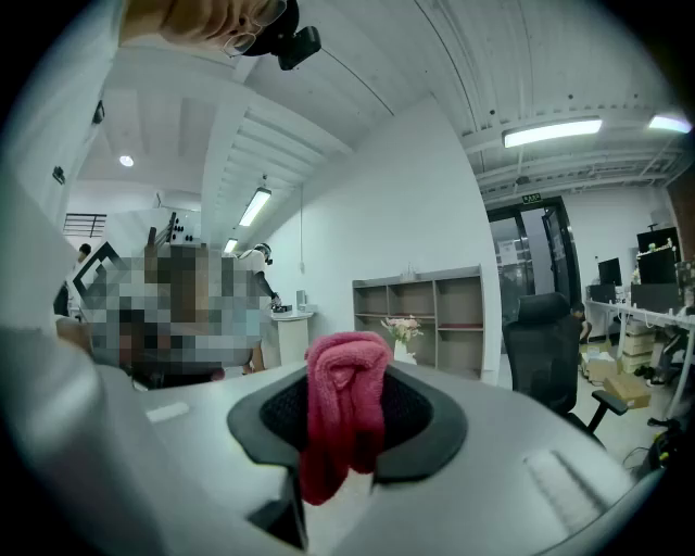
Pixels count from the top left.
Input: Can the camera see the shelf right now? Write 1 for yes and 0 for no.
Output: 1
